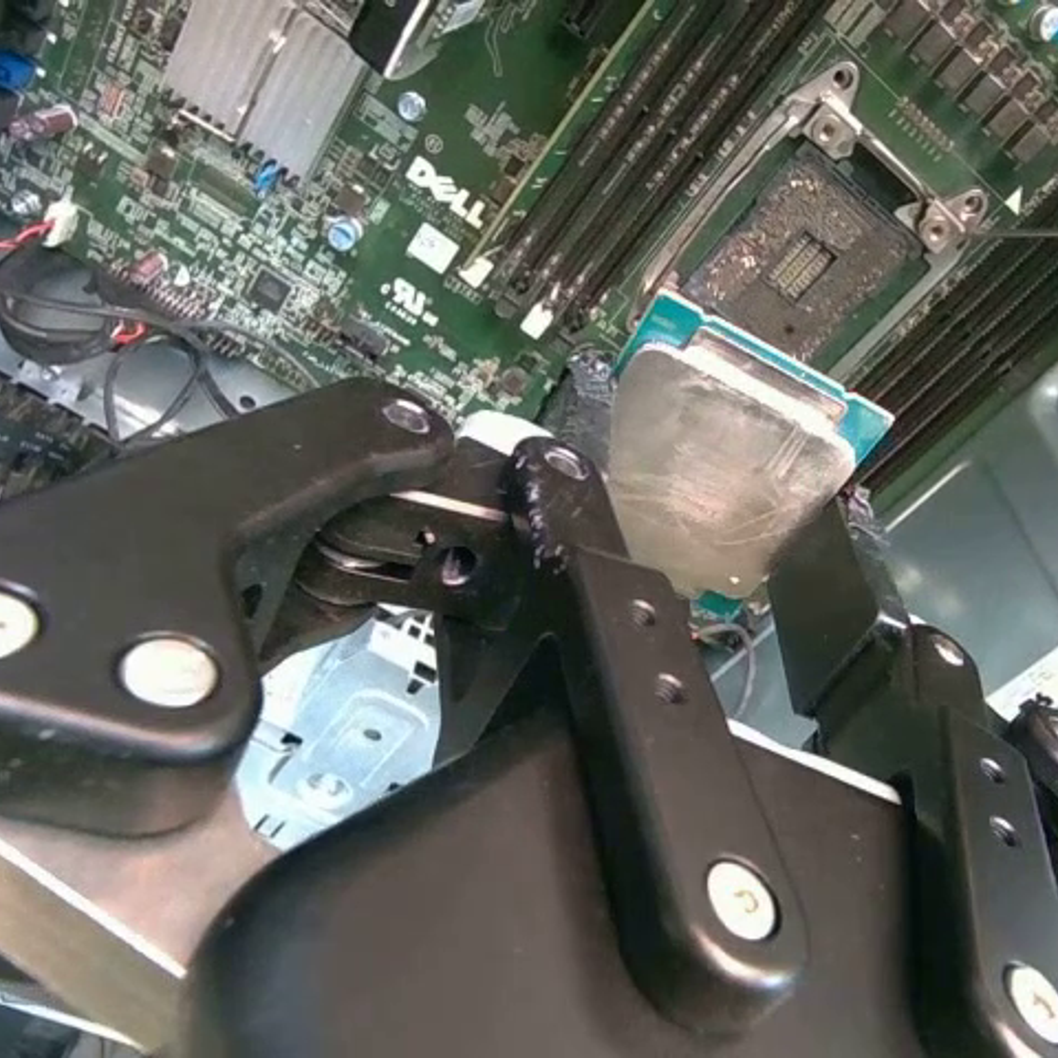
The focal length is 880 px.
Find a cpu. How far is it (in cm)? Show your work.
Pixel: (726, 441)
Opposite edges: (613, 403), (810, 517)
Size in pixels = √((810 - 613)² + (517 - 403)²) = 228 px
Physical size ≈ 3.9 cm
Depth = focal length × physical size / size in pixels = 880 × 3.9 / 228 = 15.1 cm
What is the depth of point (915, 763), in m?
0.096
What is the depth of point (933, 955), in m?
0.071
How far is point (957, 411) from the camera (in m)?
0.304
